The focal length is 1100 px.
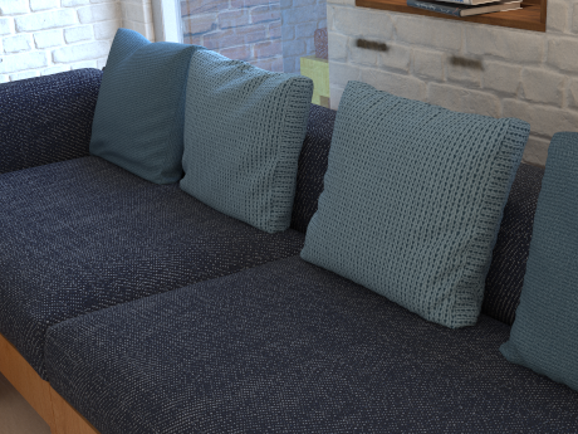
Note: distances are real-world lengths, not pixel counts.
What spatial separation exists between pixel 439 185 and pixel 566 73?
440mm

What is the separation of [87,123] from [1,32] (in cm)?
104

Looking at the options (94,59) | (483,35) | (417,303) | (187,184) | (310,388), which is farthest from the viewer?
(94,59)

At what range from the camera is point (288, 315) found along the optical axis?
2.21 meters

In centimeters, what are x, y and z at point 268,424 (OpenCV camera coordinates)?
(-3, 34, 179)

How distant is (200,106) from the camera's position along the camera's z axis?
9.64 ft

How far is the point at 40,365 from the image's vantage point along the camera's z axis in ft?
7.84

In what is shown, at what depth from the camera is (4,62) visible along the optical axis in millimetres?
4445

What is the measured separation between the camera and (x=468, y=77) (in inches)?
103

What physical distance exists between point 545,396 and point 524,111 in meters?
0.84

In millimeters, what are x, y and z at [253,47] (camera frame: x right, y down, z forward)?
(-131, -598, 3980)

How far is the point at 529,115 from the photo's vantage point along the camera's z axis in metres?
2.47

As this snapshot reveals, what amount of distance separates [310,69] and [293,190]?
103 cm

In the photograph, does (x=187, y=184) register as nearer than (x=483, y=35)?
No

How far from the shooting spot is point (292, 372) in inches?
77.0

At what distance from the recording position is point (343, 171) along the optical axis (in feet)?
7.72

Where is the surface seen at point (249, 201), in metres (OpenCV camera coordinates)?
(-0.10, -0.04, 2.74)

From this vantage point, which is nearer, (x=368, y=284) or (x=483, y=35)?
(x=368, y=284)

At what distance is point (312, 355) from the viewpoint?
2.02 m

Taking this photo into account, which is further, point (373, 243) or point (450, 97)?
point (450, 97)

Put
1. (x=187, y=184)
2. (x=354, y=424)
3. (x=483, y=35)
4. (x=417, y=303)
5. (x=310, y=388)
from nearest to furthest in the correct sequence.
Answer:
(x=354, y=424) → (x=310, y=388) → (x=417, y=303) → (x=483, y=35) → (x=187, y=184)

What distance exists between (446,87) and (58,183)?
1220mm

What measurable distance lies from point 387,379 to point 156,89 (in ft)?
5.01
